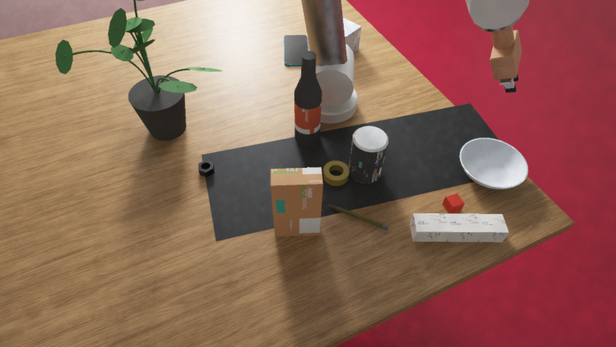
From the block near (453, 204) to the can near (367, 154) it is 20.4 cm.
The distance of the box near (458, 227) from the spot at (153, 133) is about 70.0 cm.
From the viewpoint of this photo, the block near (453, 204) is 86.7 cm away.
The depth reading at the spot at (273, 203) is 75.5 cm.
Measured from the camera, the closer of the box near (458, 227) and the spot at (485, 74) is the box near (458, 227).
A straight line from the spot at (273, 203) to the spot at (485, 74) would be 227.8 cm long.
